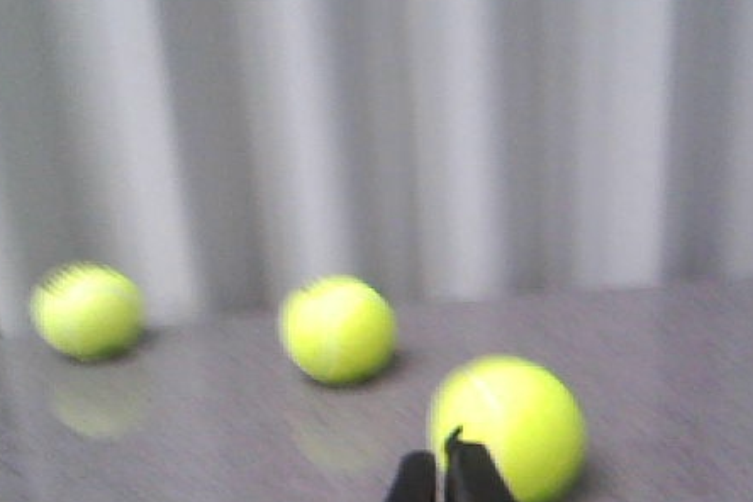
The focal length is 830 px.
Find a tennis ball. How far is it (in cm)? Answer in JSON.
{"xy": [509, 402], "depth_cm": 35.4}
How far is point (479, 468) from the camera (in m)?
0.105
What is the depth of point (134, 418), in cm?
50.3
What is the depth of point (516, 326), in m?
0.601
